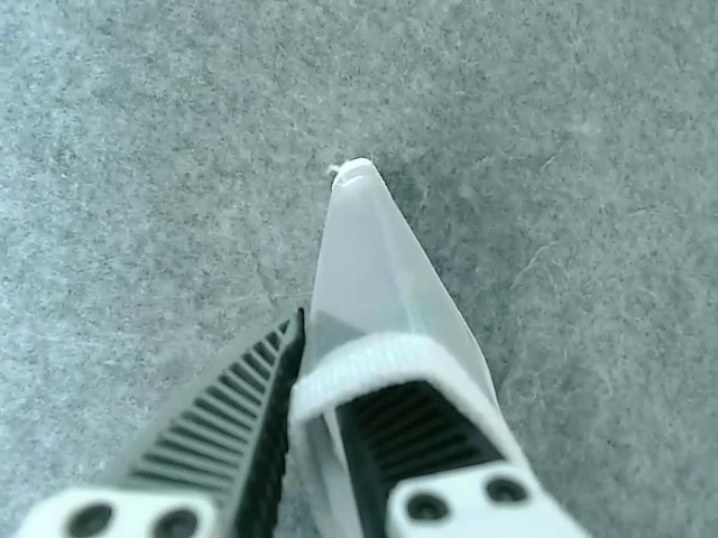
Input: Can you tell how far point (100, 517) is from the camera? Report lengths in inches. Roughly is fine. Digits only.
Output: 3
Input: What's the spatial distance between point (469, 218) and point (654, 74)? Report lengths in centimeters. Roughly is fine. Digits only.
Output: 15
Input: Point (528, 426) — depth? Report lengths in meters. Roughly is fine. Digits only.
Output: 0.30
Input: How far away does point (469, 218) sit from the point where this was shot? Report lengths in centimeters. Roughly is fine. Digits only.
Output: 29
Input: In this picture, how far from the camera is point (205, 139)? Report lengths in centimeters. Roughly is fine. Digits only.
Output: 26
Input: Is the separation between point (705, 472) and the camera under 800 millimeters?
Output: yep
